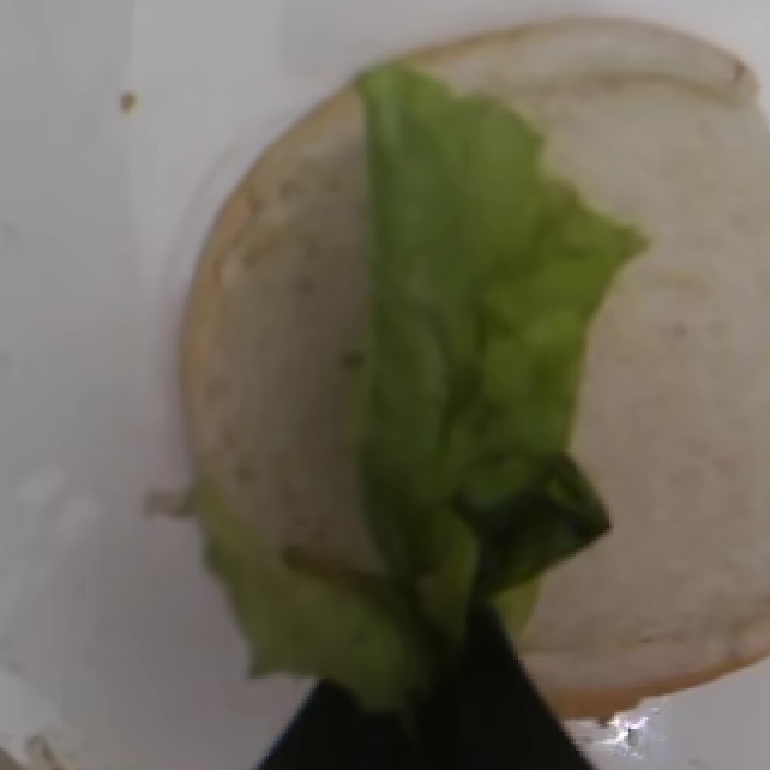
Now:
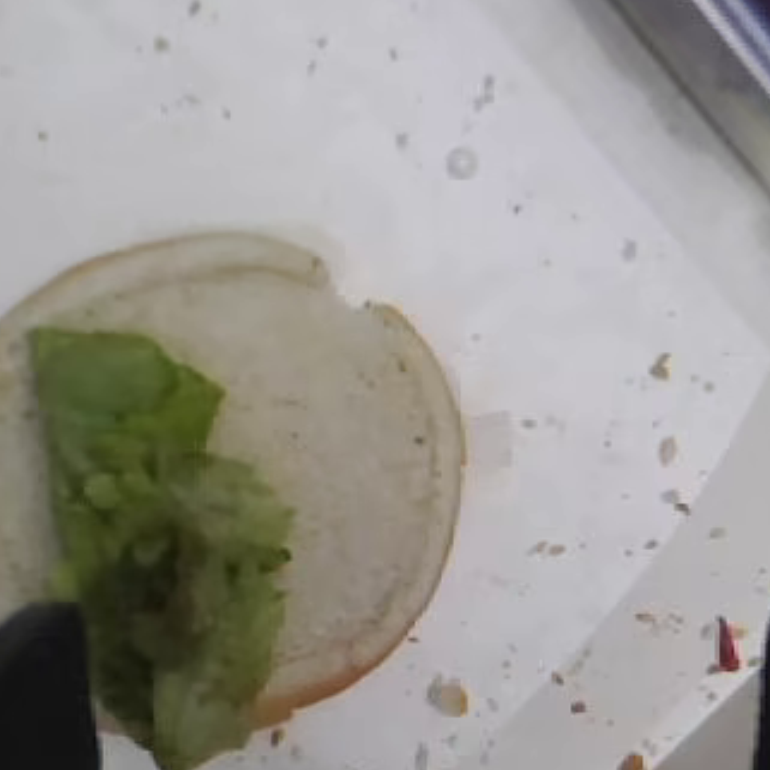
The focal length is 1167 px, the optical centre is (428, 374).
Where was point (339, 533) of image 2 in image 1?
[733, 474]
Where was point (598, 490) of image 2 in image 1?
out of view
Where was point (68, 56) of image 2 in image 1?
out of view
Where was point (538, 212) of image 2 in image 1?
out of view
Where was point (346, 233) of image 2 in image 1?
out of view
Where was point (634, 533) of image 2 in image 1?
out of view
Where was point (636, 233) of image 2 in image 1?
out of view
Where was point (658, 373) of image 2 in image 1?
out of view
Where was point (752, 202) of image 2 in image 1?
out of view
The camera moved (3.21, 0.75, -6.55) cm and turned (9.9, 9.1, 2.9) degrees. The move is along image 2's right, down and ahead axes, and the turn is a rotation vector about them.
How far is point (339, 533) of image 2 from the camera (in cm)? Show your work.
Match in image 1: (733, 474)
Lens distortion: small
With the camera's turn undone = (733, 474) rotated by (-9.9, -9.1, -2.9) degrees = (557, 665)
Parallax in x = 557 - 339 = 218 px
Pixels from centre = 557 - 428 = 129 px
Depth = (focal length × move right - pixels from centre × move ahead) / parallax = (1167 × 3.21 - 129 × (-6.55)) / 218 = (3746.07 - (-844.95)) / 218 = 4591.02 / 218 = 21.1 cm
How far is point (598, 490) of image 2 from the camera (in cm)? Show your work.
Match in image 1: out of view, so can't triangulate
Depth ≈ 23.2 cm
